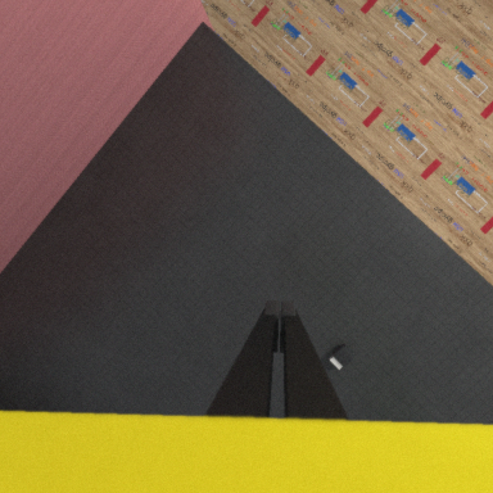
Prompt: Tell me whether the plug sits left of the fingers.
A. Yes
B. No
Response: B.

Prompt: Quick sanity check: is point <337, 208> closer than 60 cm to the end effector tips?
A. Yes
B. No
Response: A.

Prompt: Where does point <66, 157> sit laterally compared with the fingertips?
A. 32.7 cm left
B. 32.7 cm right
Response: A.

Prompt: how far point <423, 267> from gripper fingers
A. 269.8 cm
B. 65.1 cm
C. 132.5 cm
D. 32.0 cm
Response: D.

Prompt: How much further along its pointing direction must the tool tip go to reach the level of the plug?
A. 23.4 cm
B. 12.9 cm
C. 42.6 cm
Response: A.

